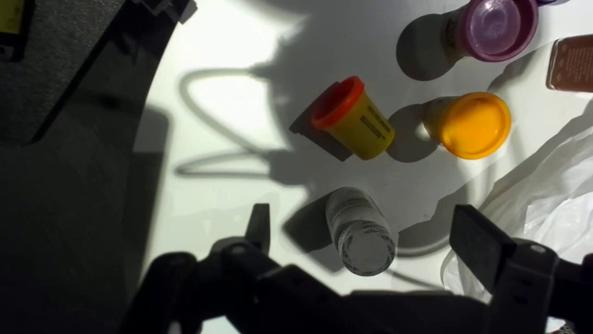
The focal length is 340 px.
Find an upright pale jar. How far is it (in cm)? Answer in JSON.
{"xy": [366, 245], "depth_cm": 24.3}
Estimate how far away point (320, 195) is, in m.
0.32
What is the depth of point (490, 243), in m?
0.13
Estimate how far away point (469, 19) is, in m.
0.23
